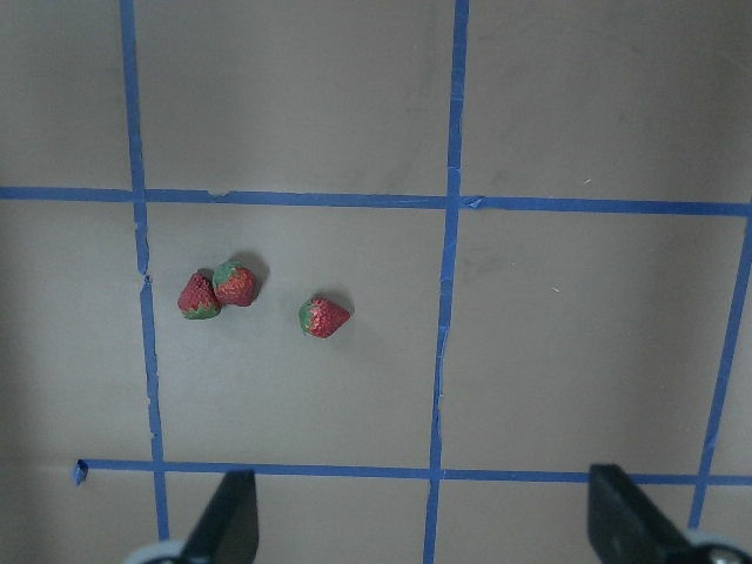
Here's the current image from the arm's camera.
The lateral correction needed for the strawberry at (x=196, y=302) is to the left.
The fingertips would draw level with the strawberry at (x=196, y=302) after a forward move of 25.3 cm.
